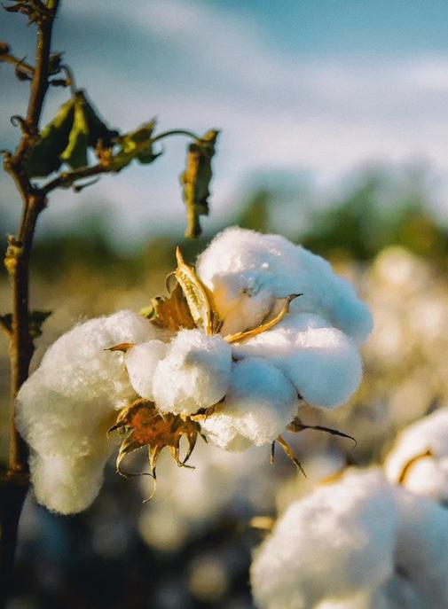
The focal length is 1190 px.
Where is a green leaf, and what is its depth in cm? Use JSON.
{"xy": [198, 181], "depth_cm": 35.8}
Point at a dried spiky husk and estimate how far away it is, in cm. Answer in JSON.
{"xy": [153, 433], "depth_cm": 29.6}
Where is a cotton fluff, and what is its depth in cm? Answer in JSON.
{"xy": [76, 409], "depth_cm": 31.1}
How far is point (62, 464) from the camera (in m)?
0.321
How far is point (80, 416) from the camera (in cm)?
31.2
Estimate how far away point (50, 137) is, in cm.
35.1
